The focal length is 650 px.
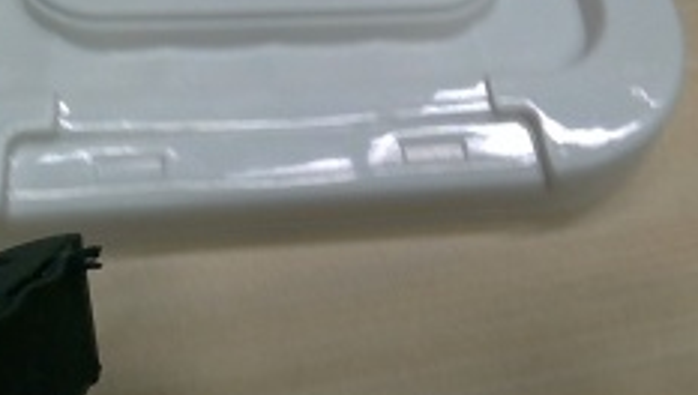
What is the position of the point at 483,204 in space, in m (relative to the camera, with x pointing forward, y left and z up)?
(0.124, -0.026, -0.002)

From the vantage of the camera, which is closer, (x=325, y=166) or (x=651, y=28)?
(x=325, y=166)

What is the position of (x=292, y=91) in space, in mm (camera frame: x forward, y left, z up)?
(127, 11, 21)

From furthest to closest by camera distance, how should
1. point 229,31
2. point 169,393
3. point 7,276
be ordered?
point 229,31, point 169,393, point 7,276

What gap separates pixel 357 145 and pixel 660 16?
7.4 centimetres

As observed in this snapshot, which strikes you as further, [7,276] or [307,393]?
[307,393]

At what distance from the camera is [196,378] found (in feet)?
0.358

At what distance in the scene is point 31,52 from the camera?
0.426 feet

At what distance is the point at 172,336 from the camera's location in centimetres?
11.2

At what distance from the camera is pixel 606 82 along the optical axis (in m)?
0.130

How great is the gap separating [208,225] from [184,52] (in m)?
0.038

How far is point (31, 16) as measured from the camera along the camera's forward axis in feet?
0.433

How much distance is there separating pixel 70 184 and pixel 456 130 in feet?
0.230

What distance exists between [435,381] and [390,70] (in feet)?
0.205

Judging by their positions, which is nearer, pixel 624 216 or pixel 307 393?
pixel 307 393

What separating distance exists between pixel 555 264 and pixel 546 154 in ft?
0.070

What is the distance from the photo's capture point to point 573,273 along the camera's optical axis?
124mm

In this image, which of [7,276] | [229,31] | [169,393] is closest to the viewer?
[7,276]

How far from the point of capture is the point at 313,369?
0.111 meters

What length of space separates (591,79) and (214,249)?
0.266ft

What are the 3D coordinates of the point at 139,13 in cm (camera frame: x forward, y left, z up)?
(12.9, 4.1, 3.6)

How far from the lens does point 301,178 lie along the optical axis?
116mm

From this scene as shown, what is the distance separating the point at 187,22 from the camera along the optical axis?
0.131 m
